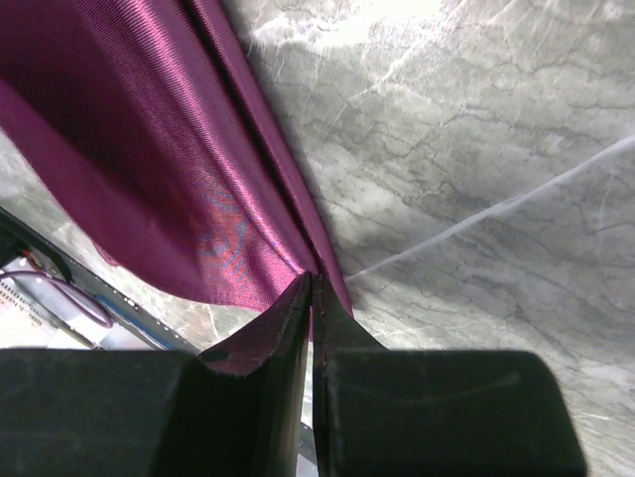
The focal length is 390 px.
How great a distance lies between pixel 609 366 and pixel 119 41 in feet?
0.626

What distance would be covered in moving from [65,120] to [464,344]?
8.79 inches

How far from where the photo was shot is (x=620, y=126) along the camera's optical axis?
3.06 inches

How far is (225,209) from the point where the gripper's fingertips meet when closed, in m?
0.049

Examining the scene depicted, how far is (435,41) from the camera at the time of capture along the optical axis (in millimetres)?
85

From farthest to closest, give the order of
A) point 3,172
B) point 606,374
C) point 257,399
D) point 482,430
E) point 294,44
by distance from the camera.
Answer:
1. point 3,172
2. point 606,374
3. point 294,44
4. point 257,399
5. point 482,430

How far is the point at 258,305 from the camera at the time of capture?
0.661 feet

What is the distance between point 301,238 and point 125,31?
0.292 feet

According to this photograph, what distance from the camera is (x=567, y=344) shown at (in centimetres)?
12.5

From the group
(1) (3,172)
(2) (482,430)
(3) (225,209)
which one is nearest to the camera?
(2) (482,430)

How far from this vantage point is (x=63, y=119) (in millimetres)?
203

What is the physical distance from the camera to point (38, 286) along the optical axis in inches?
30.07

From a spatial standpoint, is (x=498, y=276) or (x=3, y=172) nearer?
(x=498, y=276)

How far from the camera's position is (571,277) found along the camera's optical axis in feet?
0.352

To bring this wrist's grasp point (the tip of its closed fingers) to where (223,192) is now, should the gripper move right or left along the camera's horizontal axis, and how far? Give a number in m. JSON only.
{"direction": "left", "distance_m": 0.035}

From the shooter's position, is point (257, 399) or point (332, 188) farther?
point (332, 188)

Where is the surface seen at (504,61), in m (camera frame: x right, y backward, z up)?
(0.037, -0.081, 0.037)

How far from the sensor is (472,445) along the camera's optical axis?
0.096ft

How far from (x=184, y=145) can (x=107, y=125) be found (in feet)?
0.188

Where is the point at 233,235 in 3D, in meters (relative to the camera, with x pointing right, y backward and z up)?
(-0.041, -0.175, 0.001)

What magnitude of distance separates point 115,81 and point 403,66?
11.7cm

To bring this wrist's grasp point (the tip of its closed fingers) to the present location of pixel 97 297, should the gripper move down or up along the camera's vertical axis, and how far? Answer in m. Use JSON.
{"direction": "down", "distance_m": 0.057}

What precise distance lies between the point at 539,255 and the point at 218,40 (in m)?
0.108

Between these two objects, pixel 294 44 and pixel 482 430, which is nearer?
pixel 482 430

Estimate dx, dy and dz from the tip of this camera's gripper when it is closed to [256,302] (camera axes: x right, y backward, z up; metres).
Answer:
(-0.030, -0.052, -0.016)

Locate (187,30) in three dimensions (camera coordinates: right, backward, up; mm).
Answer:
(-39, -109, 58)

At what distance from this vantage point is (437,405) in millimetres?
31
